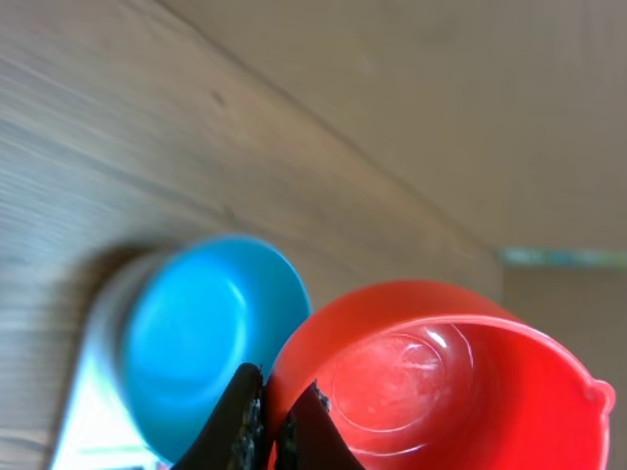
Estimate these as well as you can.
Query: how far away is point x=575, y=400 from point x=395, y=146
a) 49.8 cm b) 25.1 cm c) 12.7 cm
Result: a)
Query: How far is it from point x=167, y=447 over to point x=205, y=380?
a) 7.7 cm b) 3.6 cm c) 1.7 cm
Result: a)
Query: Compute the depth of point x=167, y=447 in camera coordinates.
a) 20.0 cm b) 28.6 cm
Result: b)
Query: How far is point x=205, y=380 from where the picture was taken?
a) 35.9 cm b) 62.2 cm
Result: a)
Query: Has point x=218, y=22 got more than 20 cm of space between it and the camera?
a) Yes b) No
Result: a)
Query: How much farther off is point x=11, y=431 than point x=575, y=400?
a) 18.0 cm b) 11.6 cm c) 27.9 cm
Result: a)
